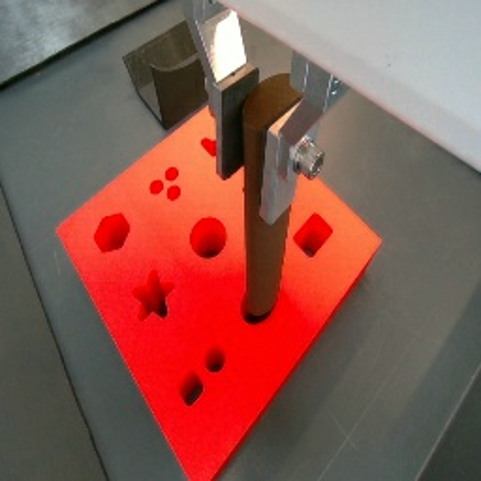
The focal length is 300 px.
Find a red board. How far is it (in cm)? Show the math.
Location: (158, 250)
Opposite edges: (84, 205), (297, 360)
Size in pixels = √((297 − 84)² + (360 − 205)²) = 263 px
True size ≈ 23.7 cm
Depth = focal length × true size / size in pixels = 300 × 23.7 / 263 = 27.0 cm
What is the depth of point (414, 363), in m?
0.284
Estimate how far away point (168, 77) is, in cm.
37.4
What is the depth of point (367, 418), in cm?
26.5
